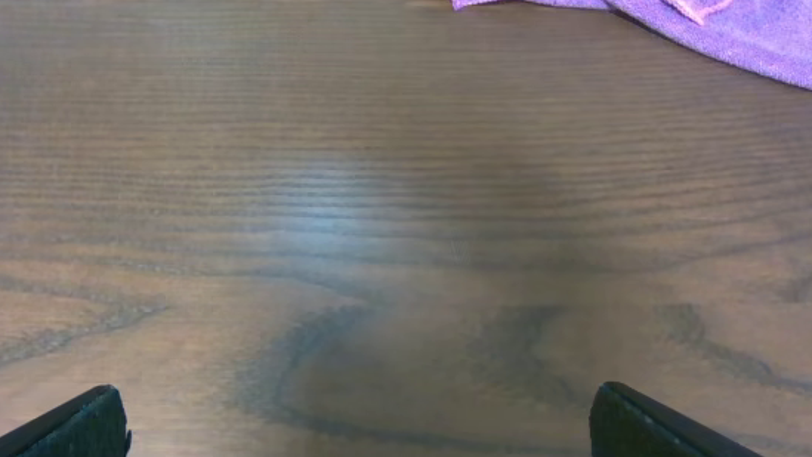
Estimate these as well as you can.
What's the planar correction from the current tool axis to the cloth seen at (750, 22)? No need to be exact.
22 centimeters to the right, 7 centimeters up
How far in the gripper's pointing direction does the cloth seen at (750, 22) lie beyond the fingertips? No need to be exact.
22 centimeters
